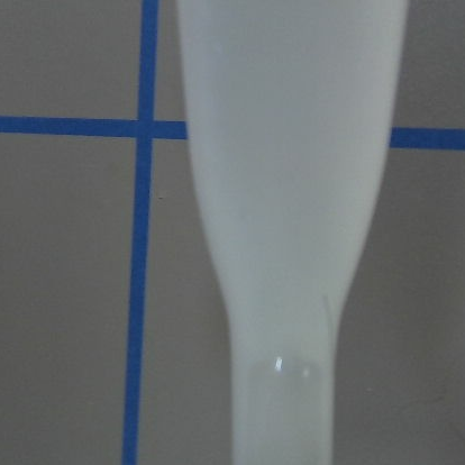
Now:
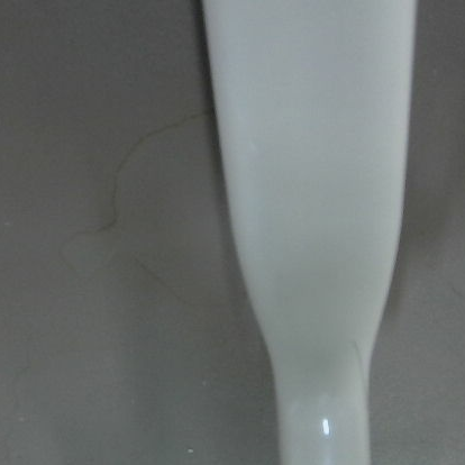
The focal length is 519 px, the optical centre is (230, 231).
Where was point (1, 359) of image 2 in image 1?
out of view
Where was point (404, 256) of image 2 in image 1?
out of view
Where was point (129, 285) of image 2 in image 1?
[444, 441]
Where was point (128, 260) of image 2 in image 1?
[447, 422]
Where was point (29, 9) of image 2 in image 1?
[418, 267]
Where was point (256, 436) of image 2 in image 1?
out of view
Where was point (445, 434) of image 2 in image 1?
out of view
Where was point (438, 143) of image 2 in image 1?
out of view
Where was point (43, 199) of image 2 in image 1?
[398, 374]
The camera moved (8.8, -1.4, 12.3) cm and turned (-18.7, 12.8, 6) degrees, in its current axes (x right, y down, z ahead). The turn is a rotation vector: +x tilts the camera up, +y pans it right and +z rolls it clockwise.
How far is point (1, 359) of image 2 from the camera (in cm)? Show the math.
In image 1: out of view, so can't triangulate
Estimated depth ~ 20.2 cm
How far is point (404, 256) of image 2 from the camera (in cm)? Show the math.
In image 1: out of view, so can't triangulate
Estimated depth ~ 17.7 cm
